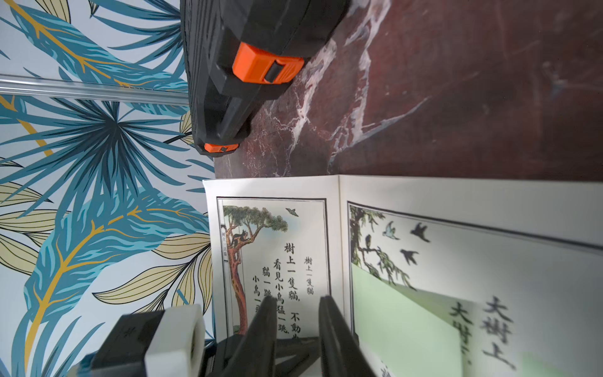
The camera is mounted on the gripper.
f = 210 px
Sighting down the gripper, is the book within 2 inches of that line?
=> nope
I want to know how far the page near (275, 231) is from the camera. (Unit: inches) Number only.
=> 7.3
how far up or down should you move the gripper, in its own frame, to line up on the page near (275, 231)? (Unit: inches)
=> down 1.1
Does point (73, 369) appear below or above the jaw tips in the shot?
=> below
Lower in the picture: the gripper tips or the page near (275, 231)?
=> the gripper tips
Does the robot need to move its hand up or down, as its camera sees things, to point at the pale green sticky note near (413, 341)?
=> down
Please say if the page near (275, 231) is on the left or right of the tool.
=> left
